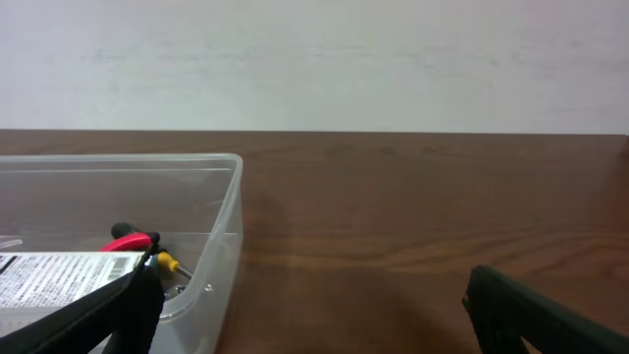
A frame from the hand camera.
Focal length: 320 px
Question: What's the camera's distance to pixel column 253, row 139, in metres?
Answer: About 0.598 metres.

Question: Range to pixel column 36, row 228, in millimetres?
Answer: Around 377 millimetres.

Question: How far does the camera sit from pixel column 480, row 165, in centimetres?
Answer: Around 50.0 centimetres.

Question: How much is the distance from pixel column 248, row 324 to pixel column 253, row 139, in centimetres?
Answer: approx 38.6 centimetres

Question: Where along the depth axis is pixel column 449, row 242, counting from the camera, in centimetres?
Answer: I'd say 35.4 centimetres.

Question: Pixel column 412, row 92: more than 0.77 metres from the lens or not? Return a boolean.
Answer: False

